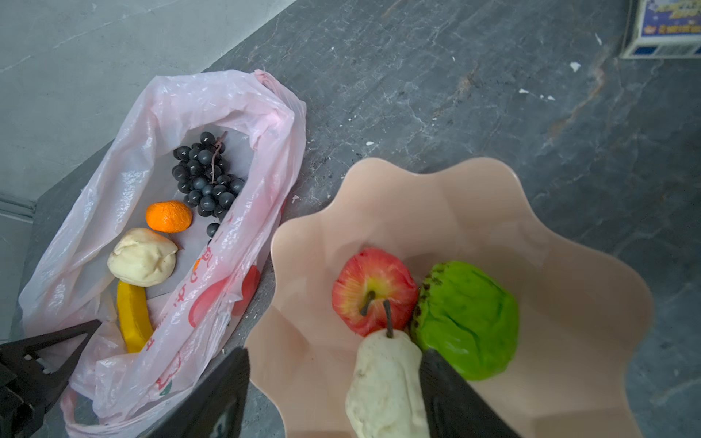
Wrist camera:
How much further from the lens than the peach dish at (x=569, y=284) is the yellow banana at (x=132, y=318)? Give it in cm. Digits only. -> 14.5
The beige lumpy fruit at (x=142, y=256) and the red apple at (x=373, y=288): which one is nearer to the camera? -> red apple
Identify the one closer to the camera: pixel (x=297, y=271) or the beige pear-like fruit at (x=385, y=382). -> beige pear-like fruit at (x=385, y=382)
I need to know which is nearer the camera, pixel (x=327, y=400) or the bumpy green fruit at (x=468, y=318). -> bumpy green fruit at (x=468, y=318)
